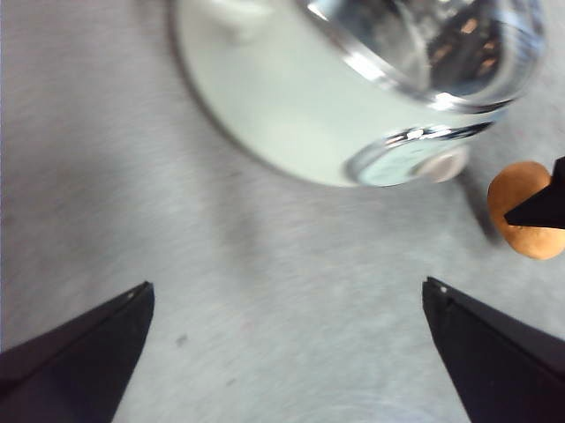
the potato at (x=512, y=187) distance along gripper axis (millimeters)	225
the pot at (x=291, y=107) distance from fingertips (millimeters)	135
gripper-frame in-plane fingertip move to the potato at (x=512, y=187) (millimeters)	right 197 and down 32
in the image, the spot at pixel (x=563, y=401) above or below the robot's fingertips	below
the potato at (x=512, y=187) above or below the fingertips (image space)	above
